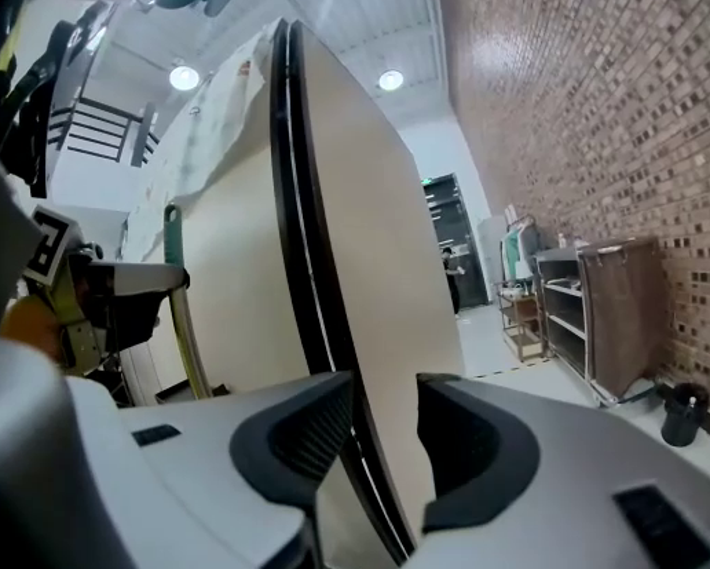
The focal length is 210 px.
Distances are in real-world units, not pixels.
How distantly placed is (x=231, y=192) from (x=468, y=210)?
13.442 feet

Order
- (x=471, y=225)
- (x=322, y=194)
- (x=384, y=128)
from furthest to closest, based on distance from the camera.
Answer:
(x=471, y=225) → (x=384, y=128) → (x=322, y=194)

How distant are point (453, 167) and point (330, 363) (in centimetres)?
447.0

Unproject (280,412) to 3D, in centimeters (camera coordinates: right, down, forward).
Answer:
(-2.8, 4.7, 7.0)

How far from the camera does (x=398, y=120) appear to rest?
3.833 metres

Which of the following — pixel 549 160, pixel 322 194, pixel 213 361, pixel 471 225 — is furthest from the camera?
pixel 471 225

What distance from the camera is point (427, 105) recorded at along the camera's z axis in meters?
3.533

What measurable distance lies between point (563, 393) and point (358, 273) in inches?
73.23

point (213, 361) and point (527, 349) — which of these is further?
point (527, 349)

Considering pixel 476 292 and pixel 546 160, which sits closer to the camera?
pixel 546 160

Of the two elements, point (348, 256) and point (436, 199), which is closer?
point (348, 256)

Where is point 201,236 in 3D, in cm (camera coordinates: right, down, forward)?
(-28.7, -8.4, 34.4)

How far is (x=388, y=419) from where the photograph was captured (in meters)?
0.335

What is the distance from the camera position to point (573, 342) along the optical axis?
1101 millimetres

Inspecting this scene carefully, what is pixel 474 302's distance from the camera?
3.450 m

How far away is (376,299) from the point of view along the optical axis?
380 mm

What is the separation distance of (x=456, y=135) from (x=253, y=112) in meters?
4.704

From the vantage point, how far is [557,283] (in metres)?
1.226

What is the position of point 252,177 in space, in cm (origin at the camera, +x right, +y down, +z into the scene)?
(-15.5, -15.4, 27.5)

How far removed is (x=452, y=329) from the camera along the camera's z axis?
0.925 m

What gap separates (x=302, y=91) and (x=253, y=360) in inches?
17.23

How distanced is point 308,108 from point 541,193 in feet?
8.258

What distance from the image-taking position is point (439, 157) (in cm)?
357.1
